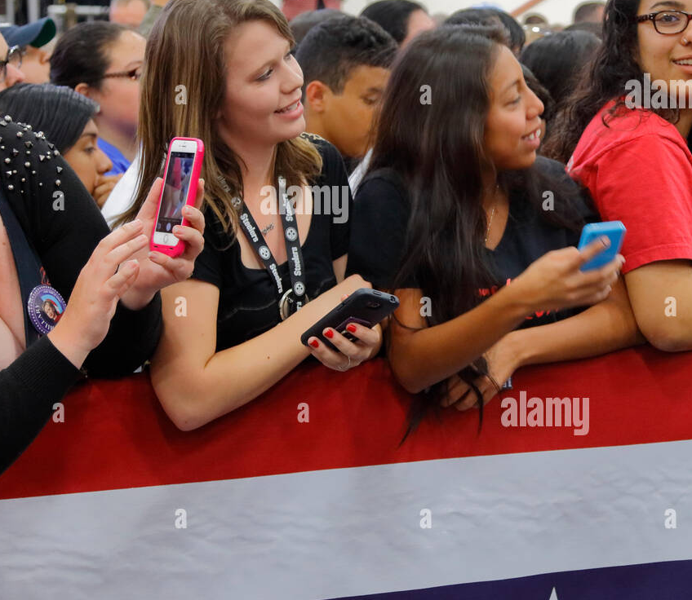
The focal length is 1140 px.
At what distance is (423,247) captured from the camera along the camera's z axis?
1.81 metres

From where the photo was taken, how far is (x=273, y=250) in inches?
73.0

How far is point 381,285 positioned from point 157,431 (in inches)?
16.7

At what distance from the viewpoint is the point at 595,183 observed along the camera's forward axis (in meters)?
2.04

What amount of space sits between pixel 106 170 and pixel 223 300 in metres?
1.07

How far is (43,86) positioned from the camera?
2621 mm

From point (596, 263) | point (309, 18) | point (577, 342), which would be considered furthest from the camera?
point (309, 18)

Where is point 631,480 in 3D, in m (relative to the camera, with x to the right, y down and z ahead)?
(0.48, 0.30, 1.96)

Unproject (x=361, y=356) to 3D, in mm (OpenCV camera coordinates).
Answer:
(22, 83, 1685)

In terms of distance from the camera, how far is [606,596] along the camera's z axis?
77.6 inches

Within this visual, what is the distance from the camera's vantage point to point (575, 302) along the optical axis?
1641 millimetres

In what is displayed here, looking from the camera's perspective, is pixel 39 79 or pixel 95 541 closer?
pixel 95 541

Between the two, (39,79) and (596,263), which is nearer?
(596,263)

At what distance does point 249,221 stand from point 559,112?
939 mm

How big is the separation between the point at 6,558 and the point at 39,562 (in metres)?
0.05

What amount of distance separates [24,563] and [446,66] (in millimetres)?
1020

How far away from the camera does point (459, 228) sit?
1.83m

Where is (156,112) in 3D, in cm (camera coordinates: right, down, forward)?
(-31, -31, 185)

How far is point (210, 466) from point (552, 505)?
583 millimetres

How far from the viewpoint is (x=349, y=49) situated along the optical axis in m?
2.84

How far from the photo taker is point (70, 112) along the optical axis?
2583 mm

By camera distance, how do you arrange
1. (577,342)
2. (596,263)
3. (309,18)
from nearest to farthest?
1. (596,263)
2. (577,342)
3. (309,18)
